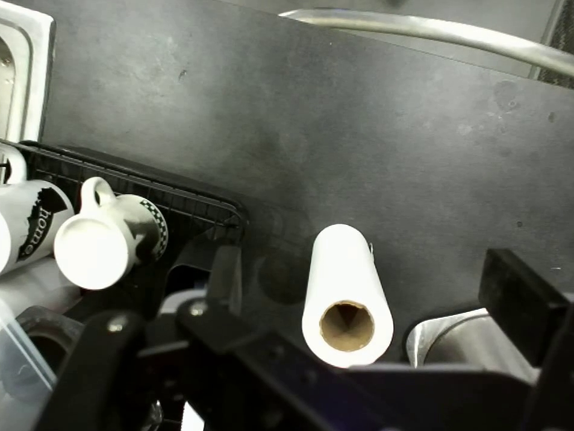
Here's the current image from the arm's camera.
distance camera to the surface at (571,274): 19.7 inches.
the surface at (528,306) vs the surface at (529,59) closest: The surface at (528,306).
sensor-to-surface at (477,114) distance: 18.8 inches.
